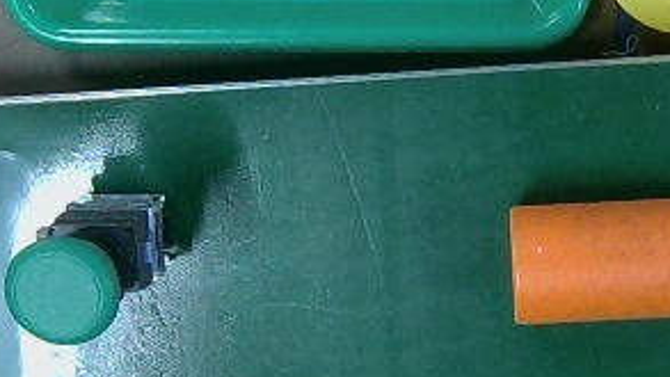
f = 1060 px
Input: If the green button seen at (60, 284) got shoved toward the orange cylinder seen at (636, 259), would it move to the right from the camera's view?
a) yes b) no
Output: a) yes
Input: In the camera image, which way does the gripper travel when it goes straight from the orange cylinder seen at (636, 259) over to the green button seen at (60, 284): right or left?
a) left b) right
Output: a) left
